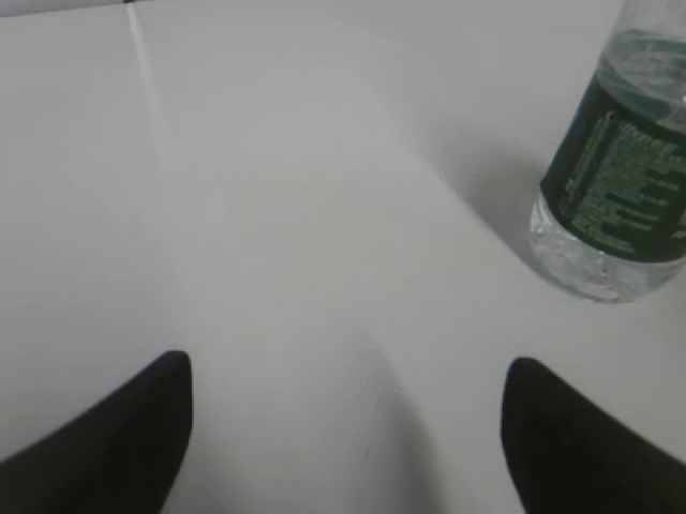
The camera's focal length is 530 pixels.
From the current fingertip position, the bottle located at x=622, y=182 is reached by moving nine centimetres right, three centimetres up and seven centimetres forward.
